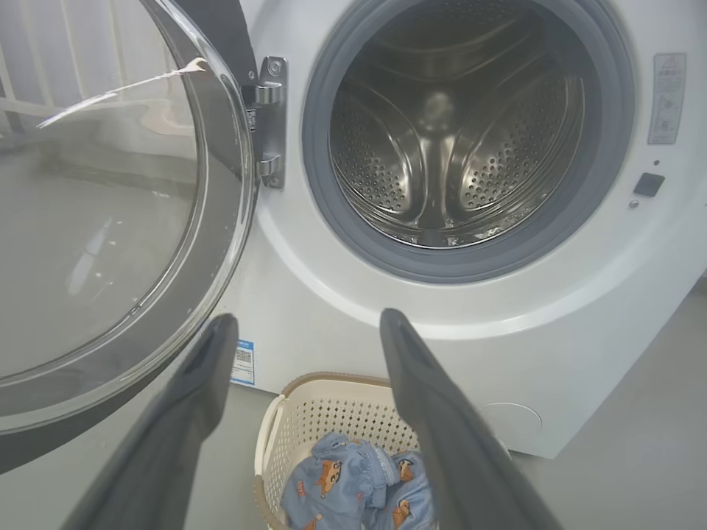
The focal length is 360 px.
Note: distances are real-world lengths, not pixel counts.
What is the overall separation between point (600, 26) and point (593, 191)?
15.1cm

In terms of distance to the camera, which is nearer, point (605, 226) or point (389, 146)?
point (605, 226)

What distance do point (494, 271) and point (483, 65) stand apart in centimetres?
36.8

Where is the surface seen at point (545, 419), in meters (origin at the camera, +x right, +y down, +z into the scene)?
(0.273, 0.222, 0.552)

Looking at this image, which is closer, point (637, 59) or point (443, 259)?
point (637, 59)

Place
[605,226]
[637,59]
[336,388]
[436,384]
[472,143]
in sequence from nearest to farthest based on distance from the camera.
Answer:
[436,384]
[637,59]
[605,226]
[336,388]
[472,143]

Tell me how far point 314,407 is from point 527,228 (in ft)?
1.232

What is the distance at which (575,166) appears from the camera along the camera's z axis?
15.53 inches

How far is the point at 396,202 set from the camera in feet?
2.310

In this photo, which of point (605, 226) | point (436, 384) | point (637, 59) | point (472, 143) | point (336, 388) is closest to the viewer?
point (436, 384)

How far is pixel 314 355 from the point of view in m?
0.552

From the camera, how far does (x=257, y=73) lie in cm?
33.1

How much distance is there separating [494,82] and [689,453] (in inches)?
28.52

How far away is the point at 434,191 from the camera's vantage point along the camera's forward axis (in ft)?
2.341

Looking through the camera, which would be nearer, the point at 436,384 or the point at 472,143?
the point at 436,384

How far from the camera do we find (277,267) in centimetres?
47.5

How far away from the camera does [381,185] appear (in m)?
0.706

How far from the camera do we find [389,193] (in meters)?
0.706

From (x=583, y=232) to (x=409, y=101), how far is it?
376mm

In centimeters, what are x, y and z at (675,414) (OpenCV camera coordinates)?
(61.8, 28.8, 74.4)

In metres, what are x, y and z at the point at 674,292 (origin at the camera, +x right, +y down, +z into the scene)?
(0.346, 0.030, 0.419)

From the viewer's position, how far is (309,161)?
41.1cm

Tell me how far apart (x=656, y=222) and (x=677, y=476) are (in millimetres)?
507
